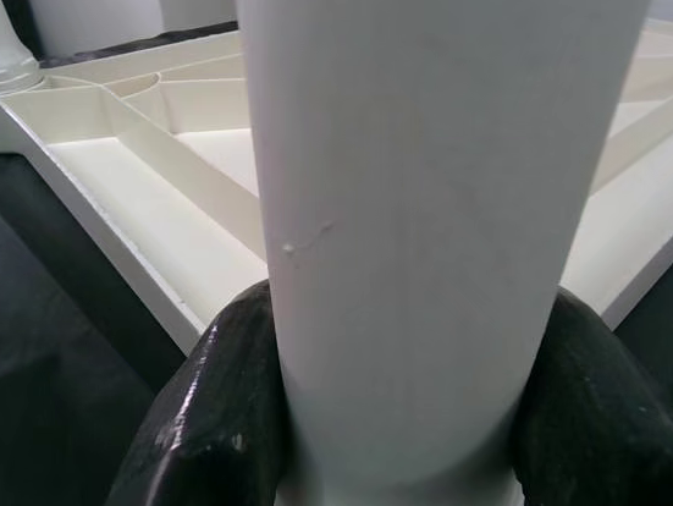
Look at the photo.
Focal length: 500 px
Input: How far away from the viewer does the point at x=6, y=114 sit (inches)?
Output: Around 11 inches.
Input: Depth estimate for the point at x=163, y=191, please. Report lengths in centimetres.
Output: Around 25 centimetres.
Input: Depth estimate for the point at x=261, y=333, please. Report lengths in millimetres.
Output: Around 67 millimetres.
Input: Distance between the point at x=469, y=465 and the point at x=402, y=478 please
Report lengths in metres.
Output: Around 0.01 metres.
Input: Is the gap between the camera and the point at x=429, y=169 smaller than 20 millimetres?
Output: No.
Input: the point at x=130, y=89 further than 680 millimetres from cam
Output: No.
